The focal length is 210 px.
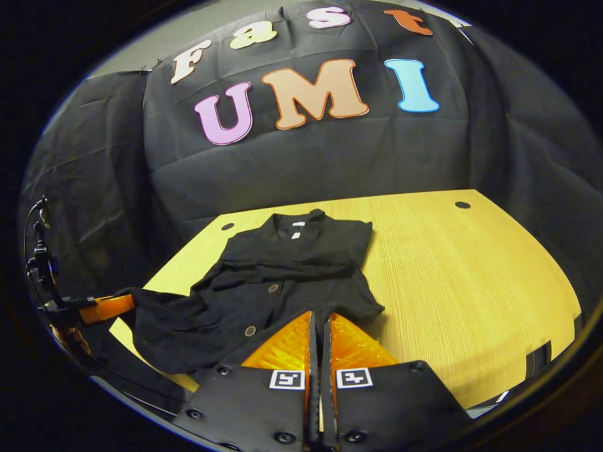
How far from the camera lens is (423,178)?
0.701 metres

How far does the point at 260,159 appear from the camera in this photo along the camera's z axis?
0.808 metres

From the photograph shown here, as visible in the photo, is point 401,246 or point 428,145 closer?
point 401,246

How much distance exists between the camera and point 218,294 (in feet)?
1.289

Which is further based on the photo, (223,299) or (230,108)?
(230,108)

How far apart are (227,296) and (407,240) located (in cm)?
43.9

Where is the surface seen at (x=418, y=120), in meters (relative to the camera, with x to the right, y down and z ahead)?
(0.422, -0.464, 0.592)

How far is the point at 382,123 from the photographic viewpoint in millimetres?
638

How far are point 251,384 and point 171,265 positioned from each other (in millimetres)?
676

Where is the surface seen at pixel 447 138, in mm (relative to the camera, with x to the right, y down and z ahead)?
(549, -408, 588)

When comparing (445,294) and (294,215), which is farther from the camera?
(294,215)

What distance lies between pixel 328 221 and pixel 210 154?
644mm

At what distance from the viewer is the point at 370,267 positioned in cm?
40.4

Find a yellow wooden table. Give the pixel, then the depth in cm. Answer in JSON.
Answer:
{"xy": [468, 277], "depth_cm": 29.1}

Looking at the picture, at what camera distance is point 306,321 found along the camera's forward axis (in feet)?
0.407

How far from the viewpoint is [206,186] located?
0.911 meters

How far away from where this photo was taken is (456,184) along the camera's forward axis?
669mm

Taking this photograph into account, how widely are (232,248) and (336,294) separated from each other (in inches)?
13.71
